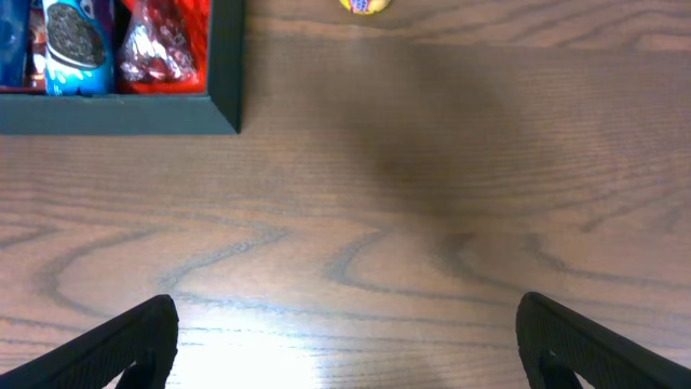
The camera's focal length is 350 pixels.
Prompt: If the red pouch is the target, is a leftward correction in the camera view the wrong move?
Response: No.

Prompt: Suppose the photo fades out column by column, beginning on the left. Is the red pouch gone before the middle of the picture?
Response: Yes.

